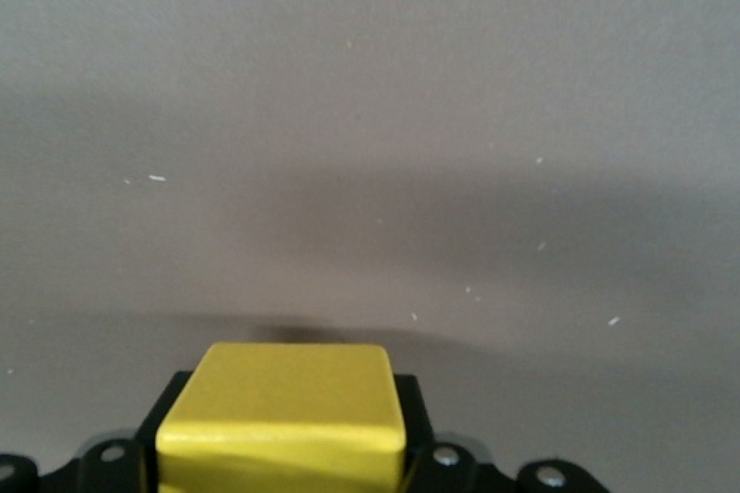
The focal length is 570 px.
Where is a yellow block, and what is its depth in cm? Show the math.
Location: (281, 438)
Edge pixels: (157, 447), (403, 447)
Apparent size = 403 - 157 = 246 px
Real size ≈ 5.0 cm
Distance = focal length * real size / apparent size = 570 * 5.0 / 246 = 11.6 cm
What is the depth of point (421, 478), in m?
0.107
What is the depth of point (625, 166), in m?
0.172
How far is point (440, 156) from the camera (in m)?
0.172
